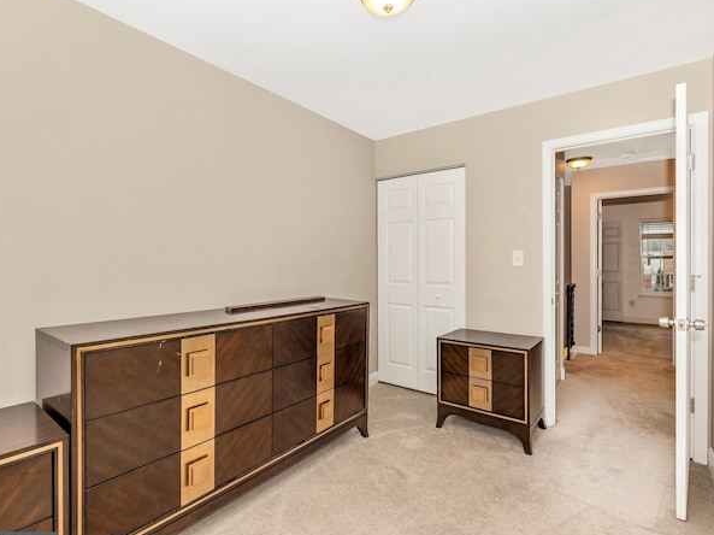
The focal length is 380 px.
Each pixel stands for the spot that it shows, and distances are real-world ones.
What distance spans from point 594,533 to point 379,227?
2.83 metres

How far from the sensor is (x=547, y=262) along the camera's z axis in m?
2.96

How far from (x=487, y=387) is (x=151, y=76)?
2.87 meters

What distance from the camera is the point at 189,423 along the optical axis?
169cm

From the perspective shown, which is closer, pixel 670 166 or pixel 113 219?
pixel 113 219

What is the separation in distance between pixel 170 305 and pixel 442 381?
1.99 metres

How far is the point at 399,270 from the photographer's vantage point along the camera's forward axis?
12.4 feet

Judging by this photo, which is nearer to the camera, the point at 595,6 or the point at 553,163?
the point at 595,6

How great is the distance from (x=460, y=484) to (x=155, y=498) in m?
1.57

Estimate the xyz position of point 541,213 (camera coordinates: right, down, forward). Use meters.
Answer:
(1.41, -0.41, 2.96)

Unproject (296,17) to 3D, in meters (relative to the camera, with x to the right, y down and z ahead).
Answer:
(-0.31, -1.27, 1.95)

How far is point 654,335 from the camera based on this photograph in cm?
640

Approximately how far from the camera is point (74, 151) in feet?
5.93

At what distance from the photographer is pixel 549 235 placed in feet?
9.71

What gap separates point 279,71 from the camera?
2496 millimetres

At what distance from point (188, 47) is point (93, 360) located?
1.81 metres

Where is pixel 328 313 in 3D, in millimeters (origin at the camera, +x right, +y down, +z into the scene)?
(-184, 296, 2418)

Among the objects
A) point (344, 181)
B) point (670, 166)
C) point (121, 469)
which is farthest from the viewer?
point (670, 166)

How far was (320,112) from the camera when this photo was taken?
3.19 m

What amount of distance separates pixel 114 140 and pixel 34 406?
1.30 metres

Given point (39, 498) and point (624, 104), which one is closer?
point (39, 498)

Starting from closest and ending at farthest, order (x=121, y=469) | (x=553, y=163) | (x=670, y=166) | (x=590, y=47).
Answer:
(x=121, y=469) < (x=590, y=47) < (x=553, y=163) < (x=670, y=166)

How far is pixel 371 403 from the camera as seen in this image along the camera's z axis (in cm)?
338
